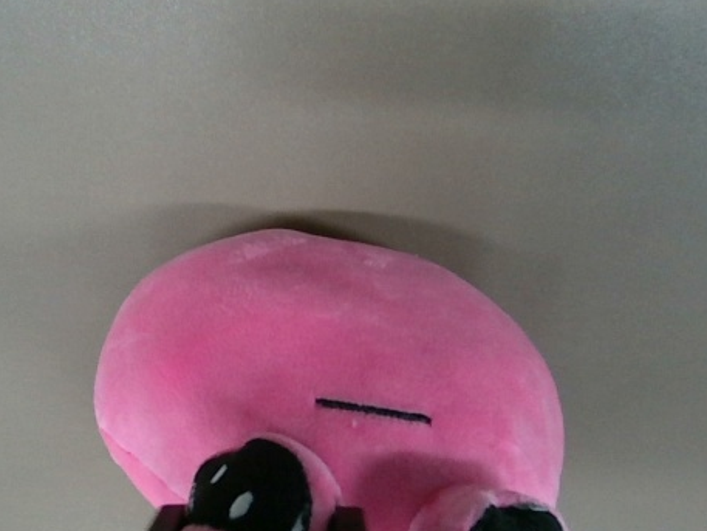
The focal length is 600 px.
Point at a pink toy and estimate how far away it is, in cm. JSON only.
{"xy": [293, 375], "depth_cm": 18.0}
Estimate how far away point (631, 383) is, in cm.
32.2
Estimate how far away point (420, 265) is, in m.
0.223
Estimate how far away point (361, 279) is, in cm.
20.3
